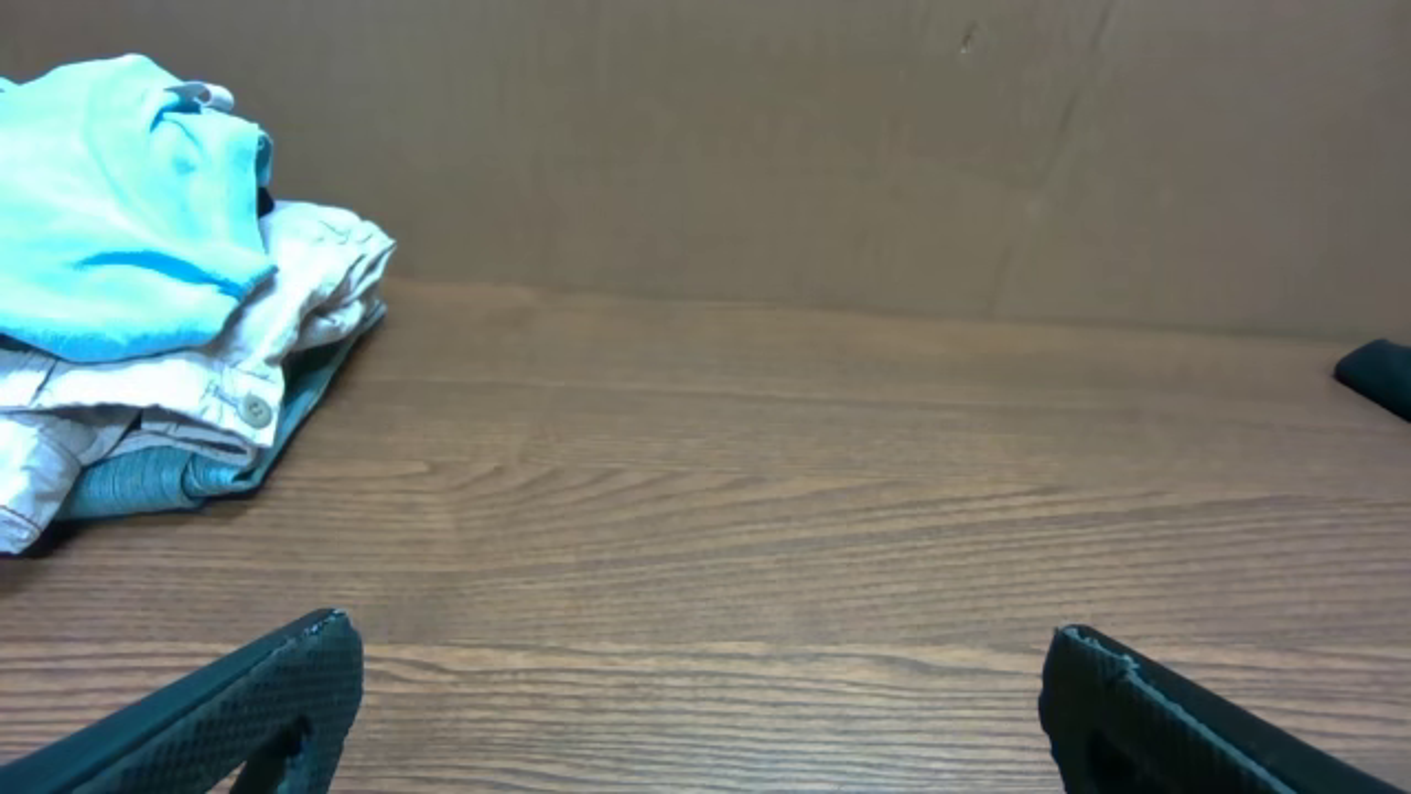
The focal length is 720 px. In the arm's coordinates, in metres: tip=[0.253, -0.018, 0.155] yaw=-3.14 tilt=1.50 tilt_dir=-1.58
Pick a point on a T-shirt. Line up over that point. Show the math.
T-shirt: pixel (111, 210)
Spot straight below the gripper: below the picture
Error right in the picture ~ -0.254 m
Error up in the picture ~ 0.238 m
Picture right, in the arm's axes = (cos(yaw), sin(yaw)) = (cos(-3.14), sin(-3.14)) = (-1.000, -0.002)
Picture up, in the arm's axes = (-sin(yaw), cos(yaw)) = (0.002, -1.000)
Move = error right * picture right + error up * picture up = -0.254 * (-1.000, -0.002) + 0.238 * (0.002, -1.000) = (0.254, -0.237) m
Goal = tip + move = (0.253, -0.018) + (0.254, -0.237) = (0.507, -0.255) m
Distance to move = sqrt(0.254**2 + (-0.237)**2) = 0.347 m
Lined up already (within 0.02 m)? 0.347 >= 0.02, so no
